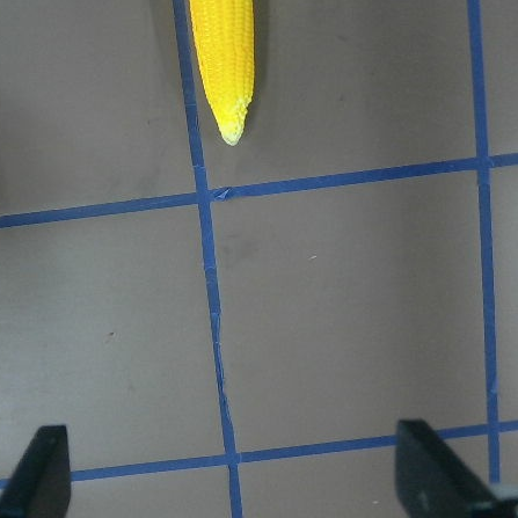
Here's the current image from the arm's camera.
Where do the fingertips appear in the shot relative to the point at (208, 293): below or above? below
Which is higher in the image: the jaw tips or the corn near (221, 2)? the corn near (221, 2)
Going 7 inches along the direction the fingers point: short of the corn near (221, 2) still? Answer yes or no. yes
